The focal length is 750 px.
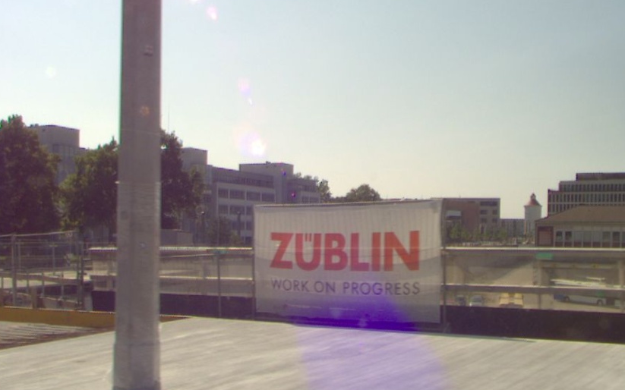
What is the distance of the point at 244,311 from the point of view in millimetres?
12596

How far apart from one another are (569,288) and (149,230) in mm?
5884

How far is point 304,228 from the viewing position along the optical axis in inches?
468

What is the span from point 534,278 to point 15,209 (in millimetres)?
76628

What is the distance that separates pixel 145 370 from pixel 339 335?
12.7 feet

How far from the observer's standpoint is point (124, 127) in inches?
256

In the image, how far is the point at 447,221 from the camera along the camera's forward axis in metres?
10.7

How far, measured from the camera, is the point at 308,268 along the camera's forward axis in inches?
467

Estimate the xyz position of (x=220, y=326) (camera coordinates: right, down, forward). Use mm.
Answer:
(-1362, 1881, 10952)

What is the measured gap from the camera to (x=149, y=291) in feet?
21.1

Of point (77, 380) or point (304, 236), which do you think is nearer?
point (77, 380)

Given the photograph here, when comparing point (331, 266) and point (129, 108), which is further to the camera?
point (331, 266)

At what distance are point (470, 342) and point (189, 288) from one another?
5845 mm

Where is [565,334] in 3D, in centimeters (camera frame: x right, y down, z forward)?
(331, 176, 968)

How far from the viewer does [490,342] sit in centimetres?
905

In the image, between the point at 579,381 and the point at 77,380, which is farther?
the point at 77,380

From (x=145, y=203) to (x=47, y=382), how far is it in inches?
82.5

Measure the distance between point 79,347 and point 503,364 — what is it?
17.0 feet

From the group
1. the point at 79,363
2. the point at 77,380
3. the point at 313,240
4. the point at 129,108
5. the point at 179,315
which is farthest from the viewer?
the point at 179,315

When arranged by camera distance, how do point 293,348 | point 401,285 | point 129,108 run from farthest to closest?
point 401,285, point 293,348, point 129,108

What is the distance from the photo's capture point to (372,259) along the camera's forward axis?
36.8ft

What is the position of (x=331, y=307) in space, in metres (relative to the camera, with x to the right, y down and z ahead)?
(0.30, 1.70, 11.61)

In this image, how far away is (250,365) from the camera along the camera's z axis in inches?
306
